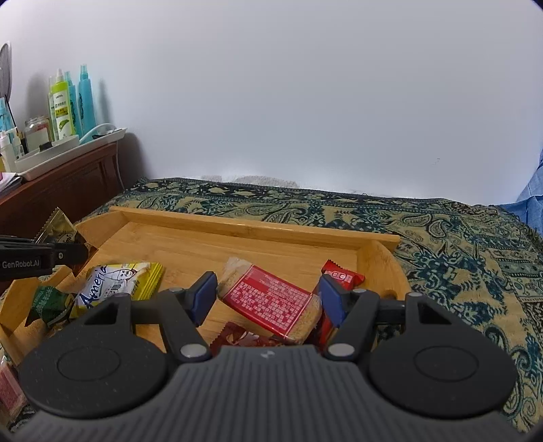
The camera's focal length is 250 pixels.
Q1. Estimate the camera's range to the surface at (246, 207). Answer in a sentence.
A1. It's about 357mm away.

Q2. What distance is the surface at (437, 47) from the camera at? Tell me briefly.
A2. 291mm or so.

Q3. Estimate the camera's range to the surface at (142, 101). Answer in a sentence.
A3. That's 488mm.

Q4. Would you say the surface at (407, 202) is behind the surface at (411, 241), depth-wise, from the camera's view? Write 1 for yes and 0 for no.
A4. 1

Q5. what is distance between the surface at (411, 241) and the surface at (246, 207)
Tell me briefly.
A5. approx 224mm

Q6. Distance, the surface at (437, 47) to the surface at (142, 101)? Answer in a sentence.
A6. It's about 617mm.

